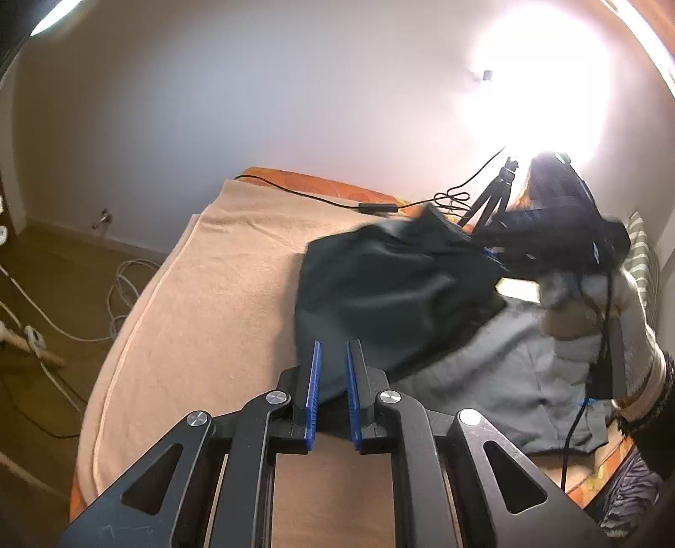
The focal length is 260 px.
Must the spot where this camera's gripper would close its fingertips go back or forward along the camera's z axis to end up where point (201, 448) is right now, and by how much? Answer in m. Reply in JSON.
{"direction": "back", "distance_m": 0.080}

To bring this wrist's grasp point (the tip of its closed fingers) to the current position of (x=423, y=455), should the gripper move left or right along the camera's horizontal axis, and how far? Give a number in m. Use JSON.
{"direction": "right", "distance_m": 0.021}

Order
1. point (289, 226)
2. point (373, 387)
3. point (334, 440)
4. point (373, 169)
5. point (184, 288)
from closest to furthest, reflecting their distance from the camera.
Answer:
point (373, 387)
point (334, 440)
point (184, 288)
point (289, 226)
point (373, 169)

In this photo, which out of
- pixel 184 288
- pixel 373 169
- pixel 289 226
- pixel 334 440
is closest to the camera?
pixel 334 440

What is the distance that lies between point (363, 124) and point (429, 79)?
139mm

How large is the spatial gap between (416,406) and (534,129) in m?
0.55

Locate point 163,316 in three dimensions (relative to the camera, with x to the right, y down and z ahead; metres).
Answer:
(-0.136, 0.028, 0.170)

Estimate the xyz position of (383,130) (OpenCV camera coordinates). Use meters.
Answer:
(0.077, -0.248, 0.374)

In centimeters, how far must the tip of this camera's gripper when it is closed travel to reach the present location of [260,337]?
8.2

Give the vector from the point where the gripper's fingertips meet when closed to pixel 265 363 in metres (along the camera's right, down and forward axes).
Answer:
(-0.050, 0.024, 0.043)

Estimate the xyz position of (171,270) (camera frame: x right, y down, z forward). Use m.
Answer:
(-0.151, -0.009, 0.203)

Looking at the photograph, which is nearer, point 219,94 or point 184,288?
point 184,288

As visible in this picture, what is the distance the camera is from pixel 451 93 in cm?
31.2

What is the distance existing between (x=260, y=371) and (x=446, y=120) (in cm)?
44.7

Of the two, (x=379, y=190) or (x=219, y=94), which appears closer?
(x=219, y=94)

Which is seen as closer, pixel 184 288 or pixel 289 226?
pixel 184 288

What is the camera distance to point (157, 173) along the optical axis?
1.352 ft

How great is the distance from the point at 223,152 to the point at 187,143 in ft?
0.27

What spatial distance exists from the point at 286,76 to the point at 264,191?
0.643 feet

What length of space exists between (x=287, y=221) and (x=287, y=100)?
21.8 centimetres

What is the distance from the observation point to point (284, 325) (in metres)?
0.20

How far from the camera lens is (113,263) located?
52.8 cm

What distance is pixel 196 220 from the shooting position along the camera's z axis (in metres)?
0.26

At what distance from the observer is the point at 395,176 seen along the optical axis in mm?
434

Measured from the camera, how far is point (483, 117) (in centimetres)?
33.3

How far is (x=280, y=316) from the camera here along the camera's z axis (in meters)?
0.21

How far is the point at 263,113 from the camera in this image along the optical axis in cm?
35.3
